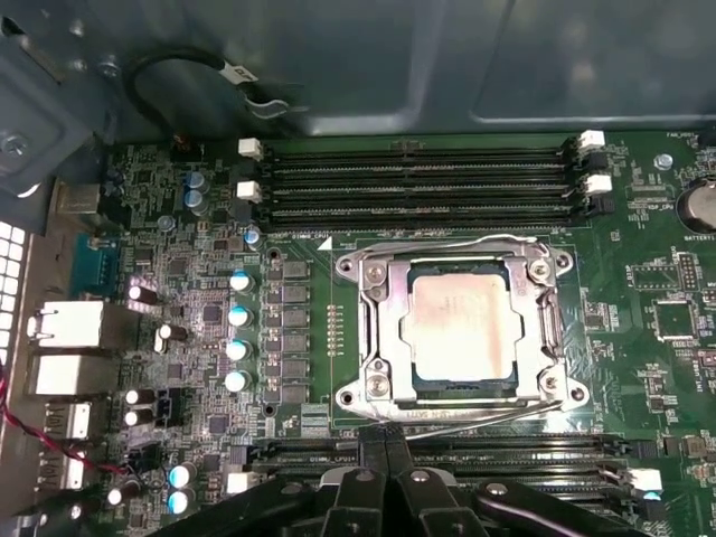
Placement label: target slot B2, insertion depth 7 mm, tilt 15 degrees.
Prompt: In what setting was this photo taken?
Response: The photo was taken inside an open metal computer case.

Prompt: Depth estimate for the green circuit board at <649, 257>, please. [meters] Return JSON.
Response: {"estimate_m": 0.193}

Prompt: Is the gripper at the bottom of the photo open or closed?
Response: The gripper appears to be closed, with its fingers together.

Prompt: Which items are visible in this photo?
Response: The photo shows a green circuit board, a processor in a metal socket frame, black memory slots with white latches, capacitors, a round battery, cables, and a black gripper.

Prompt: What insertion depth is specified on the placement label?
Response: 7 mm

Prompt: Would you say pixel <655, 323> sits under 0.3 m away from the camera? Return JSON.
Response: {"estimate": true}

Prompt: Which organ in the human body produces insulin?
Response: The pancreas

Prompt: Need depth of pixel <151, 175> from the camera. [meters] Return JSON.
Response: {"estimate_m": 0.207}

